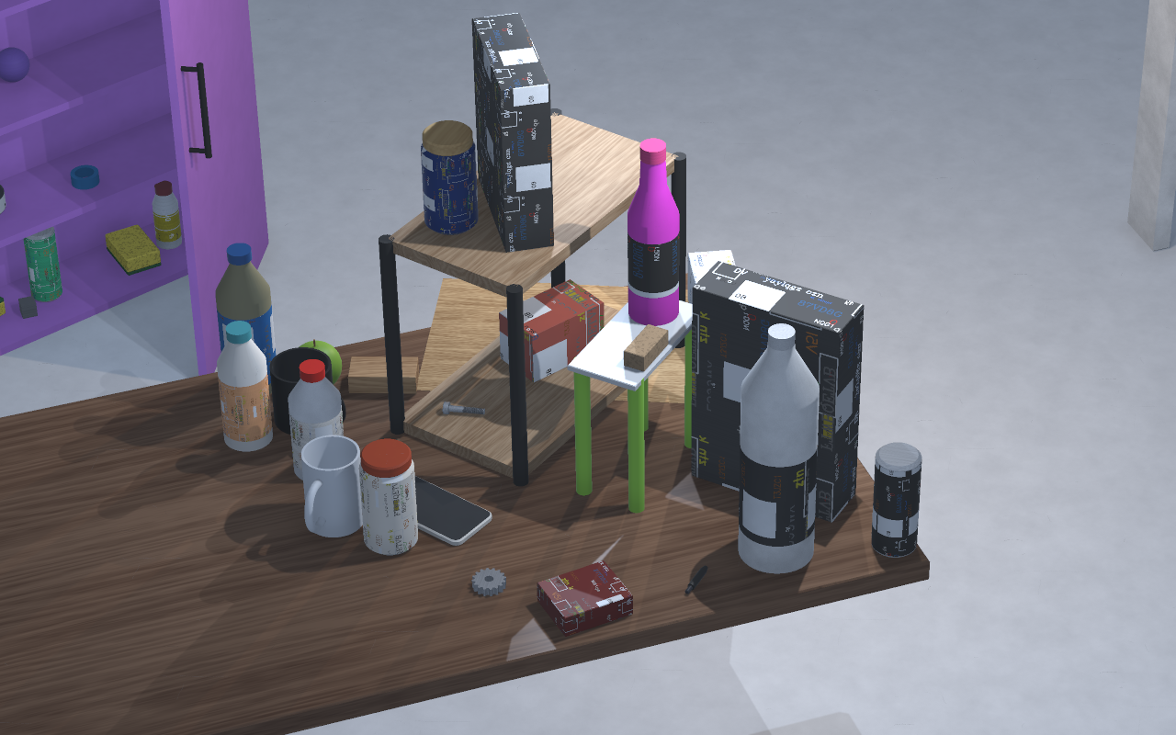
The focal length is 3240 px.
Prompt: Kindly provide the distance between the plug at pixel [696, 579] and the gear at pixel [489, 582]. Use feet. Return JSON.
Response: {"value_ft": 0.8}

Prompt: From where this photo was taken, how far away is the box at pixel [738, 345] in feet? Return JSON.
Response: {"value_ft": 12.2}

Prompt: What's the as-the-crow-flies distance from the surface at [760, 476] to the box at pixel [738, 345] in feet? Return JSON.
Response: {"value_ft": 0.6}

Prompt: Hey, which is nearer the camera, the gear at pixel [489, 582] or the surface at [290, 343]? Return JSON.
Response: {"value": "gear at pixel [489, 582]"}

